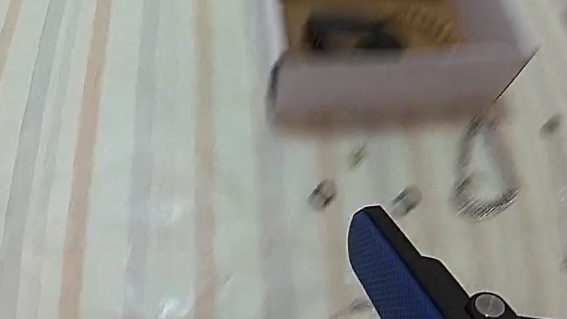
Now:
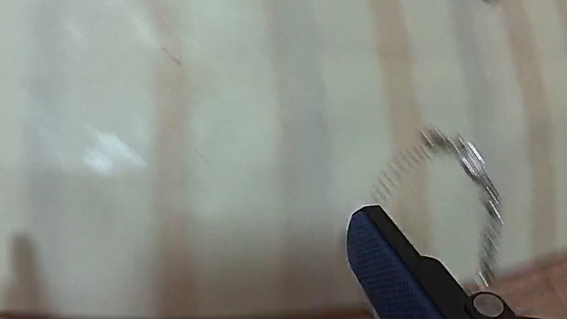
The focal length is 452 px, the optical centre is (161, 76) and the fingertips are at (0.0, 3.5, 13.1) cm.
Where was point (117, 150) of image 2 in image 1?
[172, 306]
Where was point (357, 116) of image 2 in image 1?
[309, 292]
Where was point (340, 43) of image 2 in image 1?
[303, 250]
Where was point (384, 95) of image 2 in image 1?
[327, 280]
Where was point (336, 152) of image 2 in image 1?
[296, 311]
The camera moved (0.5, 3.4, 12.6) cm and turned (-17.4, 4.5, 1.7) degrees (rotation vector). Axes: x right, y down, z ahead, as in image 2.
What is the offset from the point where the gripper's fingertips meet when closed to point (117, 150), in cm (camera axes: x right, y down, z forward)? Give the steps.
Same point in image 1: (172, 306)
Lens distortion: too large to triangulate
Depth ~ 14.3 cm
Right of the camera = (x - centre x) * depth / focal length = (117 - 161) * 14.3 / 452 = -1.4 cm
Down from the camera = (y - centre y) * depth / focal length = (150 - 76) * 14.3 / 452 = 2.3 cm
Offset = (right, down, depth) - fingertips = (-1.4, 2.3, 14.3) - (0.0, 3.5, 13.1) = (-1.4, -1.2, 1.2) cm
Between the fingers? no
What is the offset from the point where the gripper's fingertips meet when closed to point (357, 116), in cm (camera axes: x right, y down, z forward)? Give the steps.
Same point in image 1: (309, 292)
Lens distortion: too large to triangulate
Depth ~ 14.0 cm
Right of the camera ~ 6.5 cm
Down from the camera ~ 1.3 cm
Offset = (right, down, depth) - fingertips = (6.5, 1.3, 14.0) - (0.0, 3.5, 13.1) = (6.5, -2.2, 0.9) cm
Between the fingers? no
